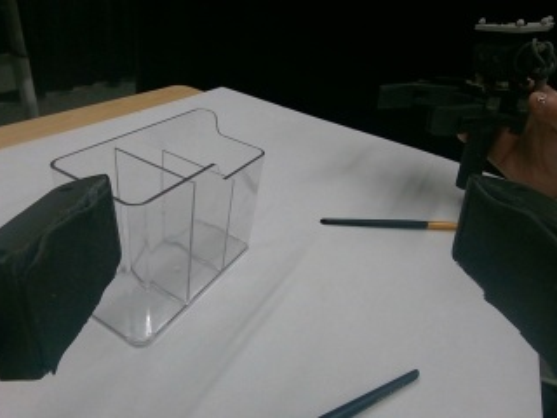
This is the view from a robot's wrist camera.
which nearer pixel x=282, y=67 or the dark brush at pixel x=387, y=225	dark brush at pixel x=387, y=225
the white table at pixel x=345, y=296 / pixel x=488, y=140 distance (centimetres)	22.8
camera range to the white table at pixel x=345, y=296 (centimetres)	28.6
